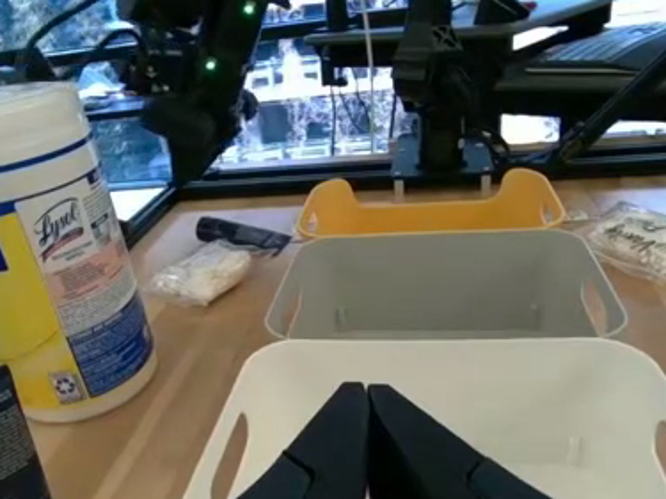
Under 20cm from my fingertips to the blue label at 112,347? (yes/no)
no
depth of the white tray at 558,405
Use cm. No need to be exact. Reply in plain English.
The white tray at 558,405 appears at a camera distance of 29cm.
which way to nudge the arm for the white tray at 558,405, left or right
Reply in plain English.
To bring the tool in line with the white tray at 558,405, nudge it right.
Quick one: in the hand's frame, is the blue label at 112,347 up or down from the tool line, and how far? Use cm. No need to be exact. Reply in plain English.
The TCP, moving up or down in the gripper frame to center on the blue label at 112,347, needs to go 10cm down.
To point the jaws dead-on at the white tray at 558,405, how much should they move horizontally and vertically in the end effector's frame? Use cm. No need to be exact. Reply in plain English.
The in-plane displacement from the gripper axis to the white tray at 558,405 amounts to 12cm to the right and 9cm down.
